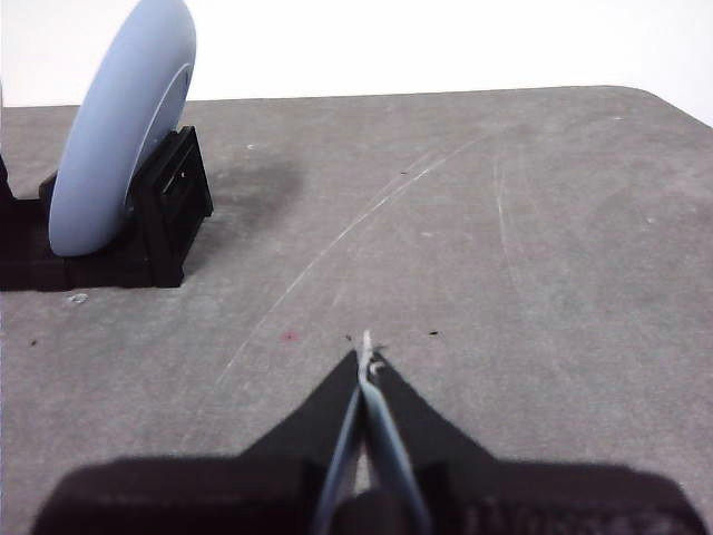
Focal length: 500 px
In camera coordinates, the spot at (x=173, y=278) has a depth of 35.4 centimeters.
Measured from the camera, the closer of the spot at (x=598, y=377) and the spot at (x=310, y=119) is the spot at (x=598, y=377).
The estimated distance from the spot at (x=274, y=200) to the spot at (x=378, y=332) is 20.8 centimeters.
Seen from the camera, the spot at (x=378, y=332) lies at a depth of 31.2 centimeters.
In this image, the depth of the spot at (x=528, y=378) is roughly 27.8 centimeters.
